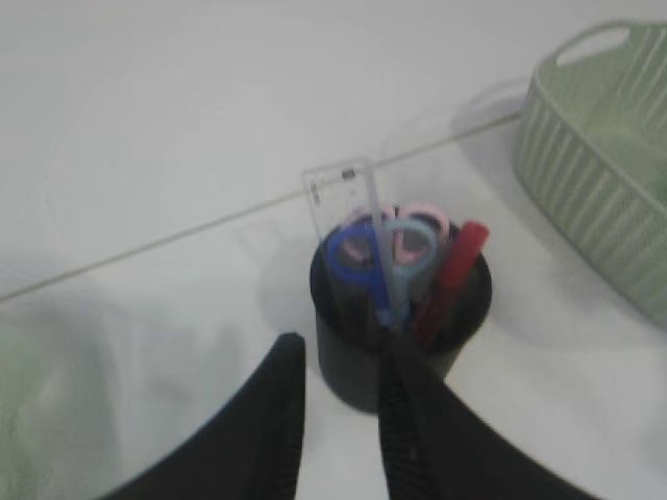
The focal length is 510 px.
[request] How far from the camera would you say the surface at (252, 328) is?
[reply] 12.9 inches.
[request] Guess how far the surface at (650, 332) is from the lens.
[reply] 12.9 inches or so.
[request] What distance separates the surface at (515, 353) from the camera?
[reply] Somewhere near 12.6 inches.
[request] How far do you reckon the surface at (252, 328) is from the surface at (515, 353)?
[reply] Best guess: 6.5 inches.
[request] How far off is the surface at (608, 250) from whoever took this picture?
[reply] The surface at (608, 250) sits about 12.7 inches away.
[request] How far is the surface at (289, 452) located from the surface at (561, 311)?
[reply] Best guess: 11.4 inches.
